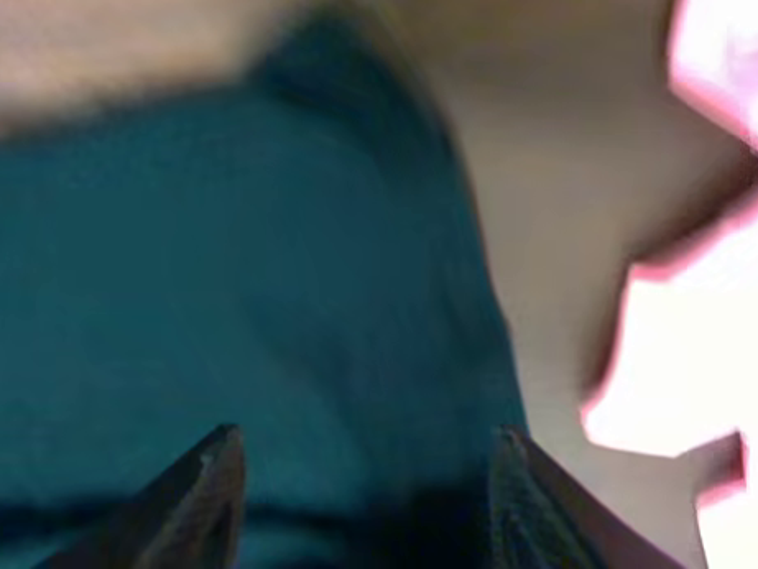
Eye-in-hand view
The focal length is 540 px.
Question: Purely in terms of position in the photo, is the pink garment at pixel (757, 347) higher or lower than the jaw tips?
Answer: Higher.

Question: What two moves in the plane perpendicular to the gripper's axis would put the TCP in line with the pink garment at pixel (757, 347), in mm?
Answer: 143 millimeters to the right / 36 millimeters down.

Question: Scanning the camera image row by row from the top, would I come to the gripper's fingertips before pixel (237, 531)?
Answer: Yes.

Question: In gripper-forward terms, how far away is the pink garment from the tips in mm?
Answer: About 95 millimeters.

